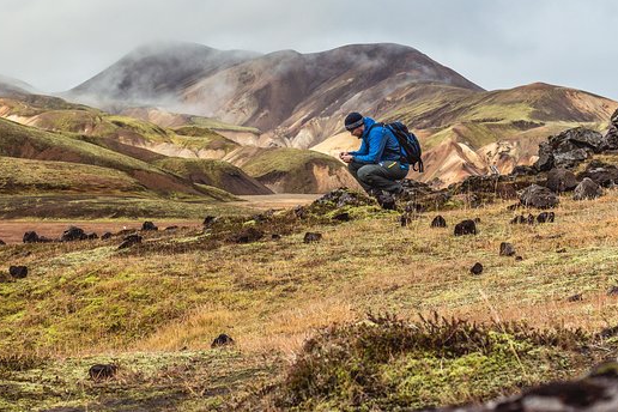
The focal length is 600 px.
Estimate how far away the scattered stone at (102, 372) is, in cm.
767.6
